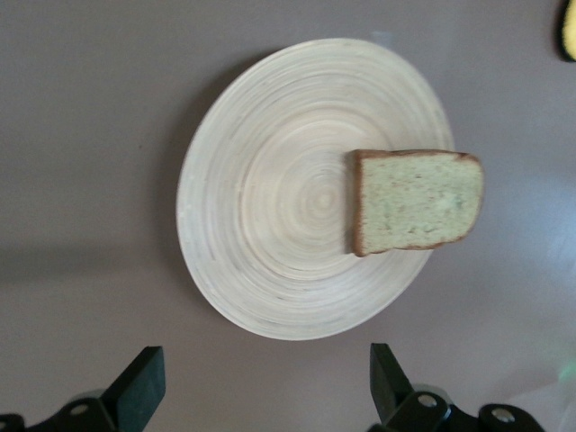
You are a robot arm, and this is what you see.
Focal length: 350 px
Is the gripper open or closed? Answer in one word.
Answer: Open
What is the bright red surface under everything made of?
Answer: The surface is grey, not red.
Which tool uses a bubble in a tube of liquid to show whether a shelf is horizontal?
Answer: A spirit level
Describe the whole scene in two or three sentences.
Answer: A slice of bread with a brown crust rests on the right side of a round, pale plate with a swirled pattern, sticking out past its edge. The plate sits on a plain grey surface, and two dark gripper fingers reach in from the bottom. A bit of something yellow and black is just visible in the top right corner.
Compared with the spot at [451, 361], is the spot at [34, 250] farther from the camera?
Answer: no
